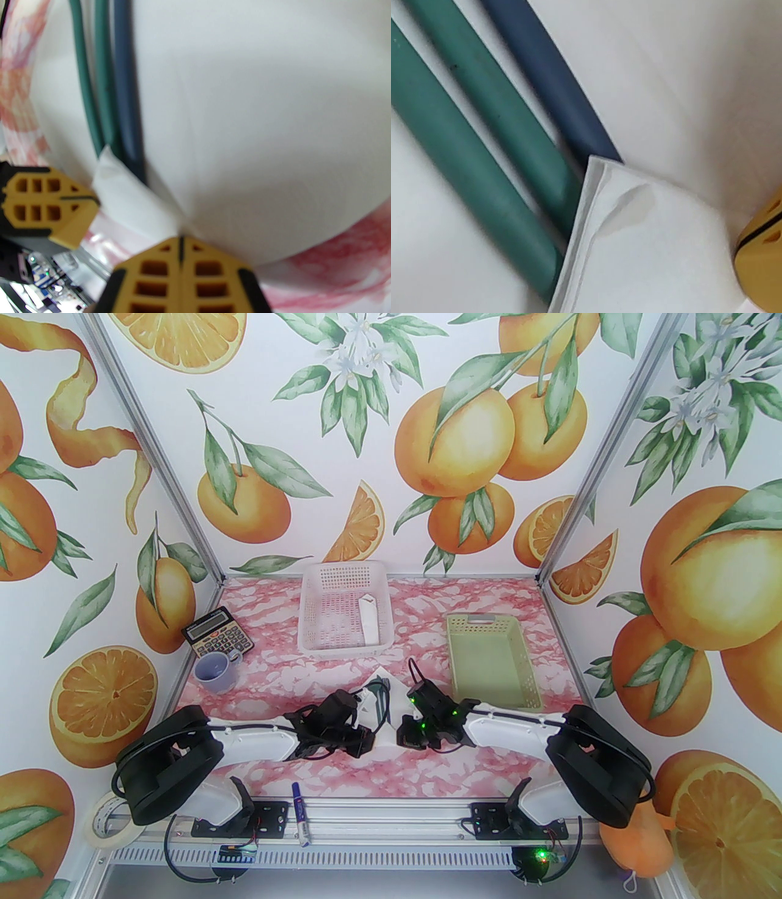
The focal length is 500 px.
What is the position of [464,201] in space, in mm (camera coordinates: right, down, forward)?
(-21, 7, 84)

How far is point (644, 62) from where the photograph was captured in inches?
4.42

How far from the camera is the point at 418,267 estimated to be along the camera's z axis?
7.9cm

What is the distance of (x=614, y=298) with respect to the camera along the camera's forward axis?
0.097 m

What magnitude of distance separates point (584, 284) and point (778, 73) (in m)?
0.092

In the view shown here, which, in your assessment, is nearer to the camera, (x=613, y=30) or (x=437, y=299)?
(x=437, y=299)

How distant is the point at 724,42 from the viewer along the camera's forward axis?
0.425 ft

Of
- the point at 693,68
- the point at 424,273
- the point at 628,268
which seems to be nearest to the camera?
the point at 424,273

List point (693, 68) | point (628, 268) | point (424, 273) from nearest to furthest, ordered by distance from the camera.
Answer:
1. point (424, 273)
2. point (628, 268)
3. point (693, 68)

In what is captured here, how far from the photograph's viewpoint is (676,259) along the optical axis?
4.23 inches

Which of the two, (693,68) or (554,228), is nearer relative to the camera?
(554,228)

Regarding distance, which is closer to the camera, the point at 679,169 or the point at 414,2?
the point at 414,2

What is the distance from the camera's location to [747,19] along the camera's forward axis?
0.450 feet

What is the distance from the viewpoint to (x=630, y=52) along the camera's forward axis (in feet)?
0.363

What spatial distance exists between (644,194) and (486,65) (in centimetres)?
4.2

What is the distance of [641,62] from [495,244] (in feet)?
0.175

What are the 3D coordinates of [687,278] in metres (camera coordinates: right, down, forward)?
(0.023, 0.027, 0.109)

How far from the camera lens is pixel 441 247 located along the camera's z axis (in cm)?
8.2

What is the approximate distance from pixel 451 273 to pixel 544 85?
0.127 feet

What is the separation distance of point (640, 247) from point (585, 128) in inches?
1.06

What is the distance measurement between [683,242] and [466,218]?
50 mm

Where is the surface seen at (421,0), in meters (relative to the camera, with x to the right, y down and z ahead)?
(-0.029, -0.029, 0.082)

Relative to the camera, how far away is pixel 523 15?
0.303ft
